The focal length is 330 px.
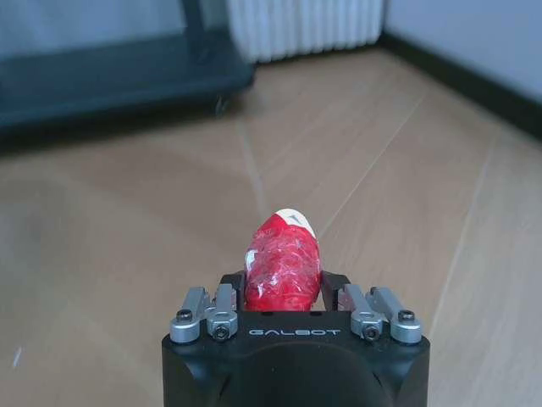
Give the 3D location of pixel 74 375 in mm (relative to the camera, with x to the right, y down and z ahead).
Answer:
(-170, 149, 290)

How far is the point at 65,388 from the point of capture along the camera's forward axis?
281 mm

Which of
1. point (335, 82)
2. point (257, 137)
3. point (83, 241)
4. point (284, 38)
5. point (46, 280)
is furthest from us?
point (284, 38)

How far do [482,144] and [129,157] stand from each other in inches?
23.00

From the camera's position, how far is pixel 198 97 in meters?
0.60

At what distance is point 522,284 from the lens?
32.2cm

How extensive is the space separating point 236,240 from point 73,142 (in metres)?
0.45

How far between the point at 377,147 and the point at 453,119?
0.579 ft

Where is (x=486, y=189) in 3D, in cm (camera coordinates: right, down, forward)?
(29.2, -2.2, 43.6)

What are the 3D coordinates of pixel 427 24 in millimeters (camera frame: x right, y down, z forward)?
(352, -399, 720)

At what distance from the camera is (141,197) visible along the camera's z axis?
484mm

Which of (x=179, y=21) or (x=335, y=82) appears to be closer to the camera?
(x=335, y=82)

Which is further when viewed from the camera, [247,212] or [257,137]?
[257,137]

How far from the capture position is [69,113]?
0.56m

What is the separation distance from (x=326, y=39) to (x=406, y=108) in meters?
0.34

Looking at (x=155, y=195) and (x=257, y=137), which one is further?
(x=257, y=137)

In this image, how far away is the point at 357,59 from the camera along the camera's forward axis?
869mm

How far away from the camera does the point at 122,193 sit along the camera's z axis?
49.6cm

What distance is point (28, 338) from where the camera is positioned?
32.1 cm

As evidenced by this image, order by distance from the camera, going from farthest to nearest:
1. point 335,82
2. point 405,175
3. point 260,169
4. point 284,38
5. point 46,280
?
point 284,38 → point 335,82 → point 260,169 → point 405,175 → point 46,280

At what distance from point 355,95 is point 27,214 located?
2.072 feet

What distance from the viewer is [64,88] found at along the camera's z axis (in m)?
0.62

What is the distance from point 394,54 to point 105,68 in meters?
0.70
